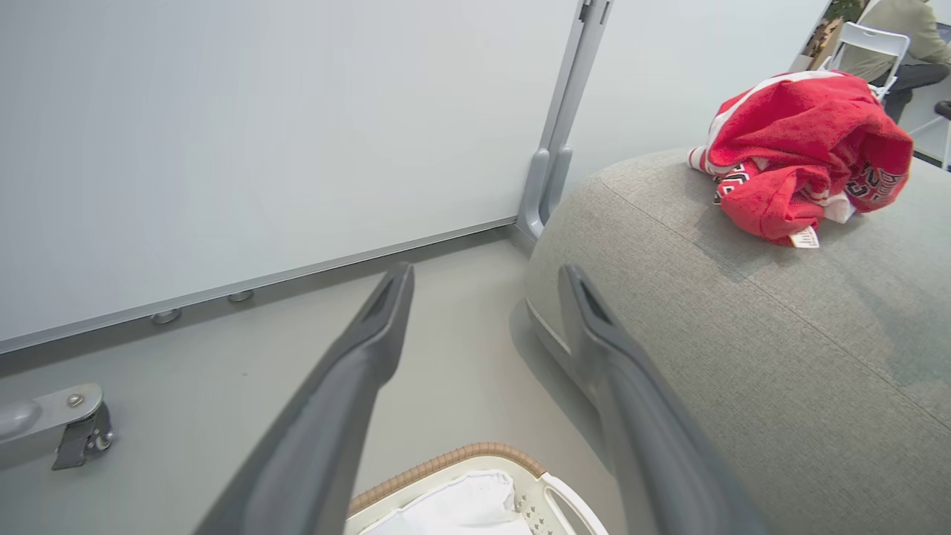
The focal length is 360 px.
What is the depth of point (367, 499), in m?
0.287
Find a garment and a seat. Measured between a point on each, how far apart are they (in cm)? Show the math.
Garment: pixel (804, 154), depth ≈ 30.6 cm
Seat: pixel (793, 339), depth ≈ 29.2 cm
Gap across the image ≈ 16.0 cm
Depth gap = 30.6 - 29.2 = 1.4 cm
Straight-line distance = sqrt(gap across the image^2 + depth gap^2) = sqrt(16.0^2 + 1.4^2) = 16.1 cm
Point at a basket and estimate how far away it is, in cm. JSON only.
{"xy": [487, 455], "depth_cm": 33.8}
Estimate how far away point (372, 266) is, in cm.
71.3
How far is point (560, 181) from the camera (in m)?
0.801
